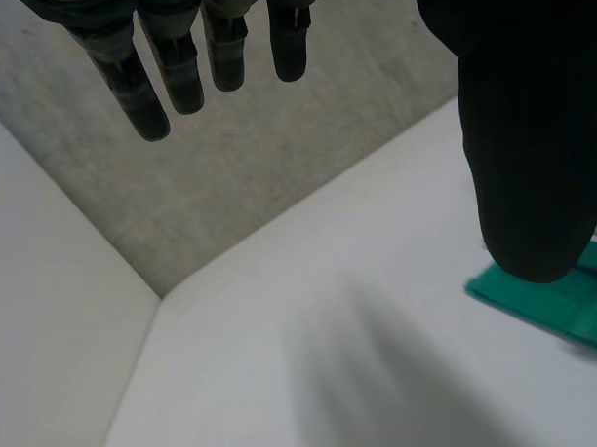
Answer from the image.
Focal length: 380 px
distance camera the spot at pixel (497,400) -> 199 mm
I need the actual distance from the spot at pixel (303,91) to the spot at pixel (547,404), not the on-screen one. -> 591 mm
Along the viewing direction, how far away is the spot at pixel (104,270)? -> 618 mm
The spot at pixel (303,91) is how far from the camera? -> 667 mm
